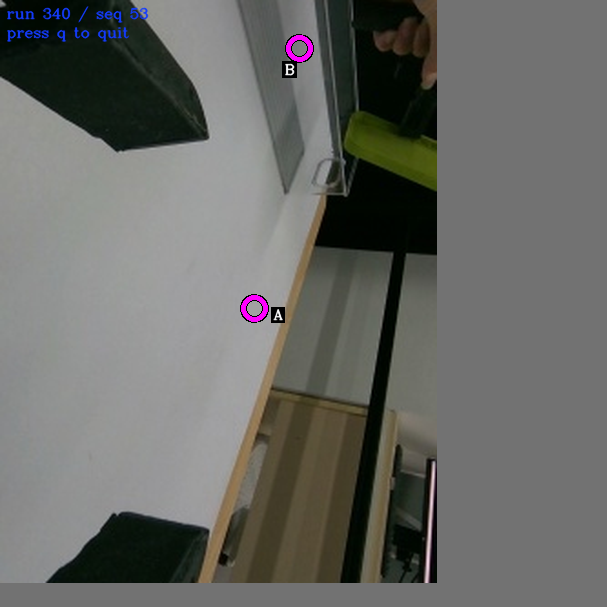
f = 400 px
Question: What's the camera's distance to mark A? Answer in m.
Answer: About 0.430 m

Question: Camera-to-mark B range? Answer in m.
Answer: About 0.351 m

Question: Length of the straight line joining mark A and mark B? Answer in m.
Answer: About 0.250 m

